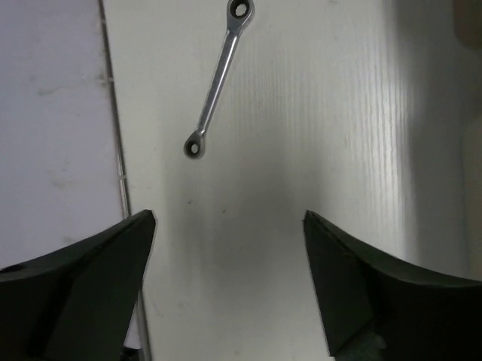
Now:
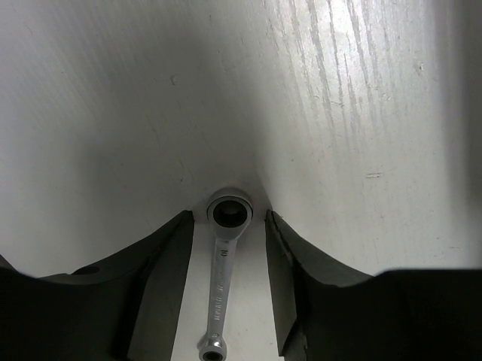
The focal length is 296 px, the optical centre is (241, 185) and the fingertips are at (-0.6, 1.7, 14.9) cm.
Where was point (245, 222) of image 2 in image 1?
[248, 14]
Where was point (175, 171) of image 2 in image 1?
out of view
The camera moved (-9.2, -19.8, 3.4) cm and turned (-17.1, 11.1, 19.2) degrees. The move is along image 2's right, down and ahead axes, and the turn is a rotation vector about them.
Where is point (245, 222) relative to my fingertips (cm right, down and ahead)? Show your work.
In image 1: (248, 14)
Lens distortion: small
With the camera's turn undone = (248, 14) rotated by (17.1, -11.1, -19.2) degrees = (91, -121)
Parallax in y = -121 - 222 = -343 px
Pixels from centre = -121 - 185 = -306 px
Depth = (focal length * move down - pixels from centre * move ahead) / parallax = (296 * (-19.8) - (-306) * 3.4) / (-343) = (-5860.8 - (-1040.4)) / (-343) = -4820.4 / (-343) = 14.1 cm
Right of the camera = (x - centre x) * depth / focal length = (245 - 241) * 14.1 / 296 = 0.2 cm
Down from the camera = (y - centre y) * depth / focal length = (222 - 185) * 14.1 / 296 = 1.8 cm
From the fingertips = (right, down, depth) - fingertips = (0.2, 1.8, 14.1) - (-0.6, 1.7, 14.9) = (0.8, 0.1, -0.8) cm
Between the fingers? yes
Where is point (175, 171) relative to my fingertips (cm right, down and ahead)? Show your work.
In image 1: out of view, so can't triangulate
Depth ~ 13.8 cm
Right of the camera = (x - centre x) * depth / focal length = (175 - 241) * 13.8 / 296 = -3.1 cm
Down from the camera = (y - centre y) * depth / focal length = (171 - 185) * 13.8 / 296 = -0.7 cm
From the fingertips = (right, down, depth) - fingertips = (-3.1, -0.7, 13.8) - (-0.6, 1.7, 14.9) = (-2.5, -2.4, -1.1) cm
Between the fingers? no
